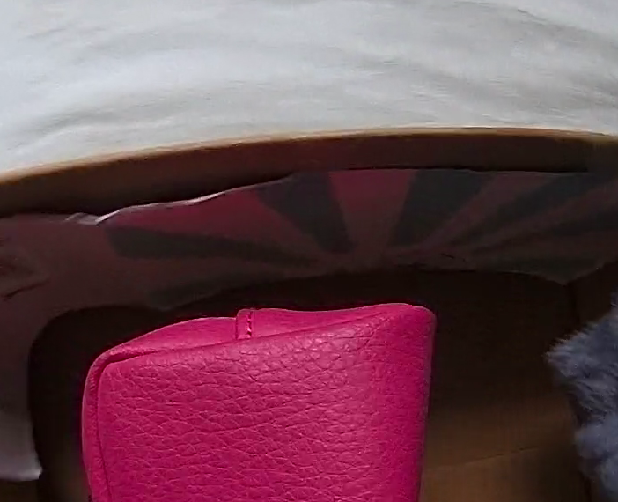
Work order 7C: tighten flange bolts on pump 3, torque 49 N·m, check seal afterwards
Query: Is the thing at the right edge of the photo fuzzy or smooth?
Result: The thing at the right edge is fuzzy.
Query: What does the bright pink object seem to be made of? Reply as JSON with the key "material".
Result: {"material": "leather or imitation leather"}
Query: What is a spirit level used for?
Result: A spirit level is used to check whether a surface is level or upright.
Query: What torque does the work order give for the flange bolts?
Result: 49 N·m
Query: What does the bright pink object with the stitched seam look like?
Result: A pouch or soft case
Query: What depth would a depth sensor at the camera report for the surface at (97, 322)?
Result: 16.8 cm.
